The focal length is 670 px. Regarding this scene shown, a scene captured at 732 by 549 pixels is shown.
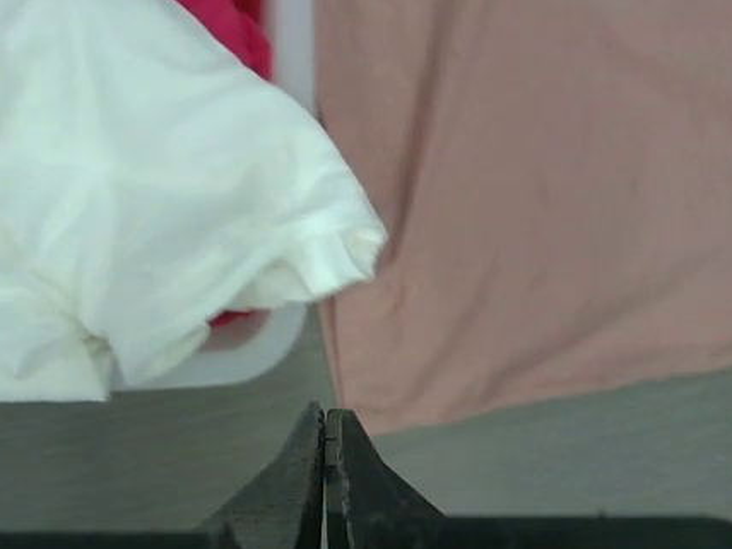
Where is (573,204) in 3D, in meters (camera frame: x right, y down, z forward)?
(0.118, -0.039, 0.392)

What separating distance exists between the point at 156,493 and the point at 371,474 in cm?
31.0

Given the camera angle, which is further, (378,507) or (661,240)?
(661,240)

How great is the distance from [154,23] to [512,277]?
0.227 metres

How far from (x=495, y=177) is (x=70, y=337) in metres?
0.246

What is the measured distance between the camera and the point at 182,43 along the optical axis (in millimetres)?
267

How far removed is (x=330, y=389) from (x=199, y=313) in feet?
0.466

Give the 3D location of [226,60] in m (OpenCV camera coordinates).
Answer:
(-0.056, -0.084, 0.272)

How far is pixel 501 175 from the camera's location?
39.4 cm

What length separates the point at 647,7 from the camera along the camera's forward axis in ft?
1.347

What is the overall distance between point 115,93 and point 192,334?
9.7 centimetres

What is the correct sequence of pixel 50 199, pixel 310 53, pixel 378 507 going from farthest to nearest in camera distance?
pixel 310 53
pixel 50 199
pixel 378 507

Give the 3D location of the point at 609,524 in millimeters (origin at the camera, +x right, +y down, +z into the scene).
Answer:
(13, 13, 34)

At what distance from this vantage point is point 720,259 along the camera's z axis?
38.8 centimetres

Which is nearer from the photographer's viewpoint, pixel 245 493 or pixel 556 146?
pixel 245 493

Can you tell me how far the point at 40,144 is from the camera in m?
0.262

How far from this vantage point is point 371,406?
0.372 metres

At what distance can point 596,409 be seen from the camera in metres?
0.378

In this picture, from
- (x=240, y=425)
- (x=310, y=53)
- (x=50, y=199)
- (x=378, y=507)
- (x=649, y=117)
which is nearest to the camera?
(x=378, y=507)

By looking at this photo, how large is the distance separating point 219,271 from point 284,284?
28mm

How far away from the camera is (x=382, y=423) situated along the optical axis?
1.214ft

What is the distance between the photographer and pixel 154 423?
0.373 m

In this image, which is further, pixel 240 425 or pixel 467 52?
pixel 467 52
